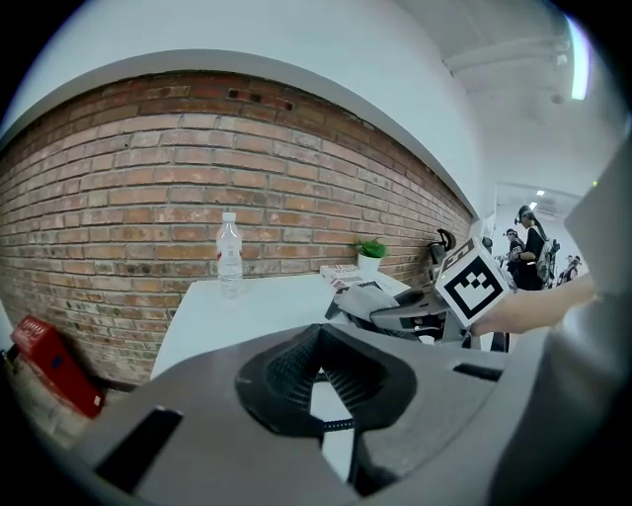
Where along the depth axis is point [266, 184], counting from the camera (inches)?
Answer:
17.8 in.
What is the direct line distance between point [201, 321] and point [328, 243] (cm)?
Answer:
Best guess: 50.3 cm.
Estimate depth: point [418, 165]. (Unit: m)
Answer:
Roughly 0.781 m.
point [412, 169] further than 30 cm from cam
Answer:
Yes.
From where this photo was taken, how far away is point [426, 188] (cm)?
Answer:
87.8 cm from the camera.
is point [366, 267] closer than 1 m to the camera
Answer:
Yes.
